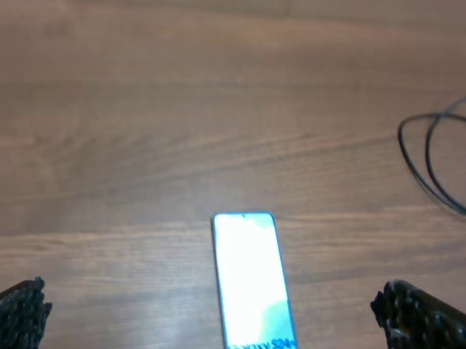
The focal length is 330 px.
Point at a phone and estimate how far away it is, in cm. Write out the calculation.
Location: (254, 293)
Edge pixels: (219, 290), (286, 282)
Size in the image = √((286 - 219)² + (290 - 282)²) = 67 px
Real size ≈ 7.7 cm
Depth = focal length · real size / size in the image = 330 · 7.7 / 67 = 37.9 cm
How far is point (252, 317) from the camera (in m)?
0.35
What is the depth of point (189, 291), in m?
0.35
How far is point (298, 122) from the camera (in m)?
0.48
